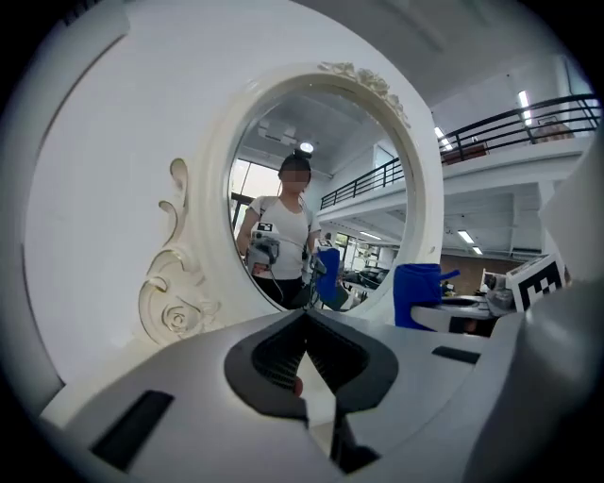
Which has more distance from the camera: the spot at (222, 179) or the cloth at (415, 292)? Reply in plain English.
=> Between the cloth at (415, 292) and the spot at (222, 179), the greater distance from the camera belongs to the spot at (222, 179).
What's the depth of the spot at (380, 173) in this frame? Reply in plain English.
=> From where the picture was taken, the spot at (380, 173) is about 3672 millimetres away.
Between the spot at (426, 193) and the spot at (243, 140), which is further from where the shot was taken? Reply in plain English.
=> In this photo, of the spot at (243, 140) and the spot at (426, 193), the more distant one is the spot at (426, 193).
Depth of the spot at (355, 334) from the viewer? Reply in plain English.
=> Looking through the camera, the spot at (355, 334) is about 65 millimetres away.
